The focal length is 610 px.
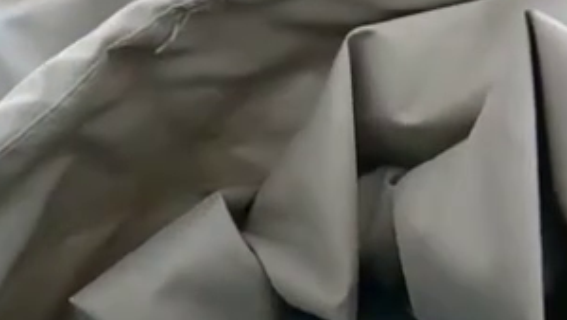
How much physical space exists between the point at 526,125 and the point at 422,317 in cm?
3.0

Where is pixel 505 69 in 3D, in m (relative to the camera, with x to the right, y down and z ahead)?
(0.032, -0.013, 0.088)

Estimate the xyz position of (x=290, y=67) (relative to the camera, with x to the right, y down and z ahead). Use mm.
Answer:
(1, -16, 105)

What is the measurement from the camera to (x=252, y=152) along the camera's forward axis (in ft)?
0.36

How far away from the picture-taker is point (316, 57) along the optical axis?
0.10m

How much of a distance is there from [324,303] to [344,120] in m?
0.03

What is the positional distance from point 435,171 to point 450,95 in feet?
0.04

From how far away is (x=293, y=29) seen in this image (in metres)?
0.10

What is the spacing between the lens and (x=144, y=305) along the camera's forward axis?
94mm

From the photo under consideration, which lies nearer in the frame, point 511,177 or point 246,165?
point 511,177

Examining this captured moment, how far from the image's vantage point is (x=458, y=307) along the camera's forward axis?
3.13 inches

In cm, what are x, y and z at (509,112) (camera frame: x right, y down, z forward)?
(3.1, -0.6, 8.4)

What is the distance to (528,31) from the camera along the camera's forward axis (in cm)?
8.8

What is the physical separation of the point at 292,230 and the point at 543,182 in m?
0.04

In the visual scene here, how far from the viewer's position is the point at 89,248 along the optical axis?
0.355ft

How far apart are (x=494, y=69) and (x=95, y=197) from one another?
68 mm

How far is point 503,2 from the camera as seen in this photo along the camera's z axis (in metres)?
0.10

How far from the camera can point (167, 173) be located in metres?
0.11

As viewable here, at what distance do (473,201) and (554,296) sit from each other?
0.067 feet
